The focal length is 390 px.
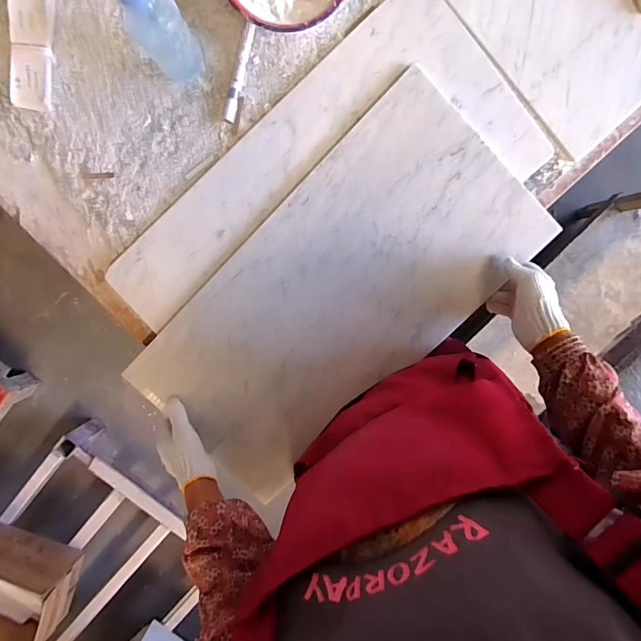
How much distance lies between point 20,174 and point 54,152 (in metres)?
0.062

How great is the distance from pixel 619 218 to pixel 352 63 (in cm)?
107.2

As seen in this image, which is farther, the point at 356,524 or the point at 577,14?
the point at 577,14

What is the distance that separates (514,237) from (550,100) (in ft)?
0.625

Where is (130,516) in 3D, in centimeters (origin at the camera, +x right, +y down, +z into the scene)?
(-78.9, 81.7, 160.5)

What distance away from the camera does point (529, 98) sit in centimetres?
53.6

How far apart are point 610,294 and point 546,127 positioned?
2.958 feet

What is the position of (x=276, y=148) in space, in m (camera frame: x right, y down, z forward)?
(-0.062, -0.242, 0.550)

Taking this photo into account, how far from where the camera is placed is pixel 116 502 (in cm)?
142.9

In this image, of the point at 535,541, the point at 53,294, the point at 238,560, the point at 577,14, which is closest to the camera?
the point at 535,541

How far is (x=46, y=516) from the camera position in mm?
1547

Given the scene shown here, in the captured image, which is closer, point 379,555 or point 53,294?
point 379,555

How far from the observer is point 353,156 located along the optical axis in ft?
1.766

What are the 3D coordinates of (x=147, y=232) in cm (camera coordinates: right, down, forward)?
(-25.9, -13.1, 58.5)

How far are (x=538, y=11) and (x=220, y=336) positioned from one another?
0.623 metres

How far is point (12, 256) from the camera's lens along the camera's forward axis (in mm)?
1551

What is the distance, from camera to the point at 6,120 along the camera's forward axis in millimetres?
572

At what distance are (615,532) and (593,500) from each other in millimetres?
17

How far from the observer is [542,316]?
1.536 feet

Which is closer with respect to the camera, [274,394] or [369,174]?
[369,174]

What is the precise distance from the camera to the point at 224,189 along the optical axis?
56.3cm

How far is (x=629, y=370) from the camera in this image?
65.4cm

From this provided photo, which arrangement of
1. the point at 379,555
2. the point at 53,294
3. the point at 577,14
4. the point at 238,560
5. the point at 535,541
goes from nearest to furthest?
the point at 535,541 < the point at 379,555 < the point at 238,560 < the point at 577,14 < the point at 53,294
